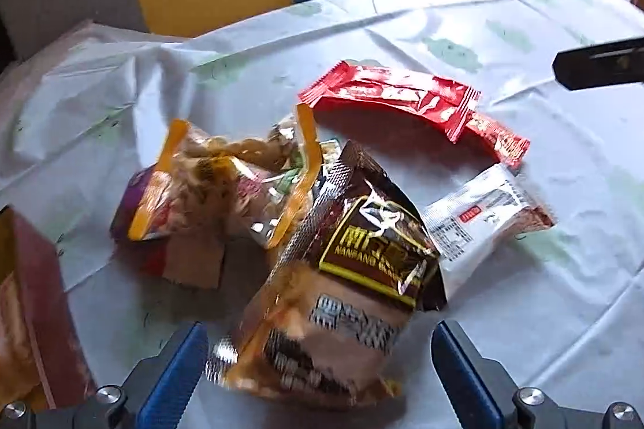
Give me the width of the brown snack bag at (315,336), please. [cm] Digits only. 5.5
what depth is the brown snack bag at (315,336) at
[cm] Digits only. 12.0
